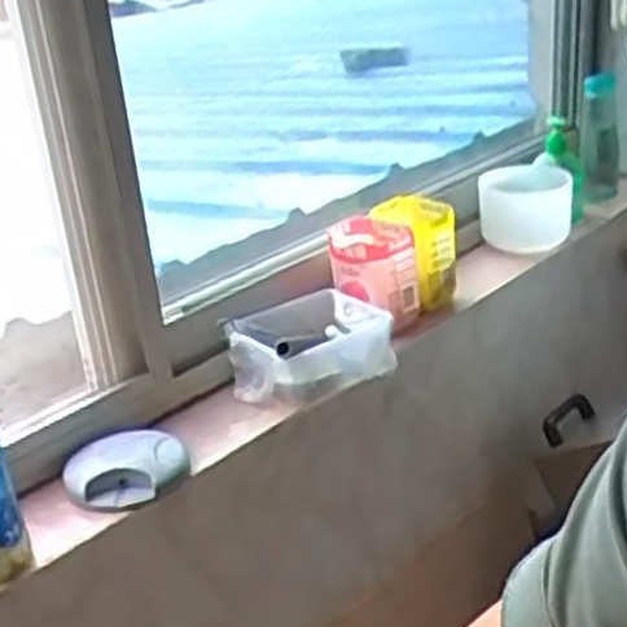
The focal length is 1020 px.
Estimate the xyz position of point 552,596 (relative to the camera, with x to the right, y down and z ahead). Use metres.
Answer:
(0.084, 0.100, 0.347)

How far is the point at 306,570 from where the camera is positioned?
117.5 cm

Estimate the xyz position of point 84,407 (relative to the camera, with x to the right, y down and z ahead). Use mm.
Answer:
(-227, 95, 1029)

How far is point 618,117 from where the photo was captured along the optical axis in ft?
5.121

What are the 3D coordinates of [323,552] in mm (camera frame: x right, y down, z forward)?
(11, 284, 1193)

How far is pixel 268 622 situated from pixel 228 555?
13.2 cm

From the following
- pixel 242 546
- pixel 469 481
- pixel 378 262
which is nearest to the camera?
pixel 242 546

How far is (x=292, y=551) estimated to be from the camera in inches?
45.22

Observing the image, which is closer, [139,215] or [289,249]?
[139,215]

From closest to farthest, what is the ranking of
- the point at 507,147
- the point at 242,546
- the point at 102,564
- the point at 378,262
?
1. the point at 102,564
2. the point at 242,546
3. the point at 378,262
4. the point at 507,147

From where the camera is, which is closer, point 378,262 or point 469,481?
point 378,262

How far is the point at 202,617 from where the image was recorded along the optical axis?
106.0 centimetres

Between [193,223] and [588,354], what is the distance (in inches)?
24.30

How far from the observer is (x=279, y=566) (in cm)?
113.4

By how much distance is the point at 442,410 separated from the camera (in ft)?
4.198

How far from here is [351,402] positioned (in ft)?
3.766

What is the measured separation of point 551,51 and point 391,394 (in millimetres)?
694

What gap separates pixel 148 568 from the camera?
0.977m

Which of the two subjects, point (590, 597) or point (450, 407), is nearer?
point (590, 597)

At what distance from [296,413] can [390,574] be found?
0.342 metres

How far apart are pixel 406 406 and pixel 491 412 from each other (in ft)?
0.586

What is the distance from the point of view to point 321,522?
1.178m

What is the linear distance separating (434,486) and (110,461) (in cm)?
48.6
